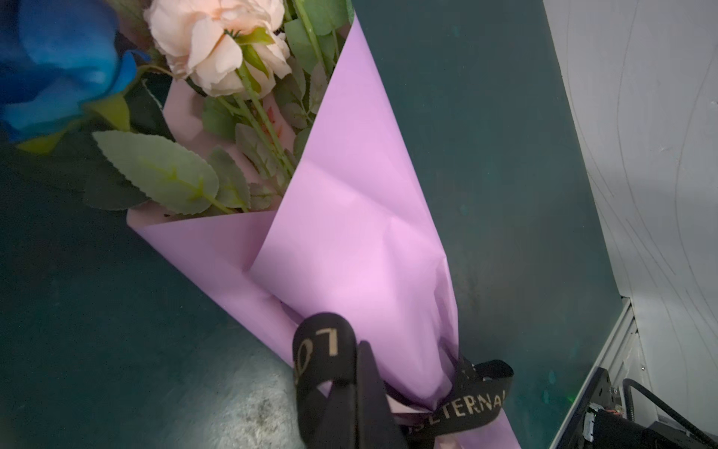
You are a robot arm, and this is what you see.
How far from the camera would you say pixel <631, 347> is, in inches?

20.7 inches

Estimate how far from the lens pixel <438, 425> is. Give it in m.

0.191 meters

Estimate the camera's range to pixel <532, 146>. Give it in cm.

40.0 centimeters

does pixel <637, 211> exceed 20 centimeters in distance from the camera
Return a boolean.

True

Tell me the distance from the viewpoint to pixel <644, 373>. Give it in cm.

54.7 centimeters

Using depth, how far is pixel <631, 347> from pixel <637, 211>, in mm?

268 millimeters

